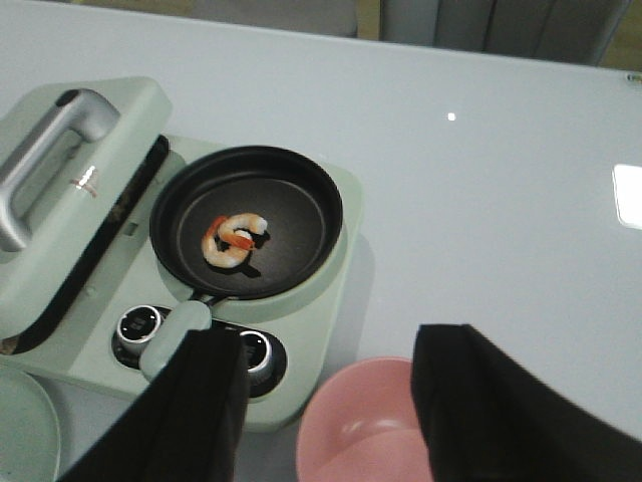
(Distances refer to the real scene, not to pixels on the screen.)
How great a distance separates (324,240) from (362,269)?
0.081m

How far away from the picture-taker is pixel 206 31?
75.1 centimetres

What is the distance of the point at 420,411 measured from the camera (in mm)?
102

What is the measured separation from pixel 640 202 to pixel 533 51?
0.664 metres

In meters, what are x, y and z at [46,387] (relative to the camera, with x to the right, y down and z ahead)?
(-0.225, 0.131, 0.413)

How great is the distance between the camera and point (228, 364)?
9.5 cm

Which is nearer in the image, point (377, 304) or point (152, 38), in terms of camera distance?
point (377, 304)

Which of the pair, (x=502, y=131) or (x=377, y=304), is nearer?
(x=377, y=304)

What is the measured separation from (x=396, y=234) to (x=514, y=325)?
14.1 cm

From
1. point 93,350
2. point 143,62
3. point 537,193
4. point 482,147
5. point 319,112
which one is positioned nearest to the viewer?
point 93,350

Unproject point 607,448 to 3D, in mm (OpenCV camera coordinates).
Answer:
(39, 29, 67)

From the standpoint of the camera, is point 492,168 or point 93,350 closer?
point 93,350

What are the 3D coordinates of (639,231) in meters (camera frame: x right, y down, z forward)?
(0.329, 0.002, 0.510)

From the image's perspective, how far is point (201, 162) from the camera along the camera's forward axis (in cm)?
46.2

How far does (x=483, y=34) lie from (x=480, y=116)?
61.1 cm

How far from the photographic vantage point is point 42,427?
1.266ft

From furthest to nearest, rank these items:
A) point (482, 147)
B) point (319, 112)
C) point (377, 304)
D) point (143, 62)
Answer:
point (143, 62) > point (319, 112) > point (482, 147) > point (377, 304)

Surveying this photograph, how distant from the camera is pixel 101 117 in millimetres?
398

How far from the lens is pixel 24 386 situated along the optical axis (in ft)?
1.302

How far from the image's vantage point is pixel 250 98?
25.61 inches

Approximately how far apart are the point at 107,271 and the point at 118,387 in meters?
0.103

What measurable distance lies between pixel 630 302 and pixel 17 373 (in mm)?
532

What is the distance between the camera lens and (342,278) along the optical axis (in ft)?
1.337
